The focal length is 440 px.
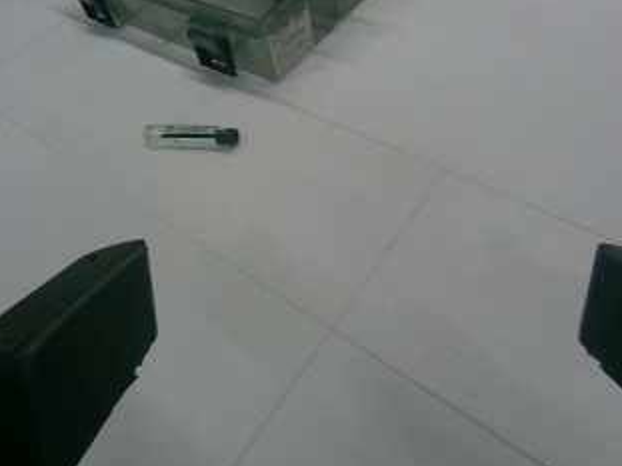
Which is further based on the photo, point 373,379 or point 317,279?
point 317,279

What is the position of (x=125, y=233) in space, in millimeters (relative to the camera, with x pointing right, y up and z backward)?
(-90, 0, -215)

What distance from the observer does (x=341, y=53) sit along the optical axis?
25.9 centimetres

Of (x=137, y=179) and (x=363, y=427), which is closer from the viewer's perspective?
(x=363, y=427)

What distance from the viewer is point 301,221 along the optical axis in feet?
0.664

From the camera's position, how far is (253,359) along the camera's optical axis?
0.564ft

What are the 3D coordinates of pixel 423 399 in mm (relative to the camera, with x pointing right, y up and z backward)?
(40, -60, -154)

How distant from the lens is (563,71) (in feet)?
0.738

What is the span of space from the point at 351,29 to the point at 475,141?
115mm

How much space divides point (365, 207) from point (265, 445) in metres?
0.107

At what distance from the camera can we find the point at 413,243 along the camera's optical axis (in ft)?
0.614

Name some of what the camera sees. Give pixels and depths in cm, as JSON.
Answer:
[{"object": "vial", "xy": [193, 137], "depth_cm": 23.3}]

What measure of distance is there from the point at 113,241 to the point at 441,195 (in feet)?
0.516

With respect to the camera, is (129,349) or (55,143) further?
(55,143)

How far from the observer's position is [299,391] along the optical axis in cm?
16.3

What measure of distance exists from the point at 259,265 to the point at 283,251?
1.2 cm

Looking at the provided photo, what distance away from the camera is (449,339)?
164 millimetres

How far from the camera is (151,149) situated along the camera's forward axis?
242 mm
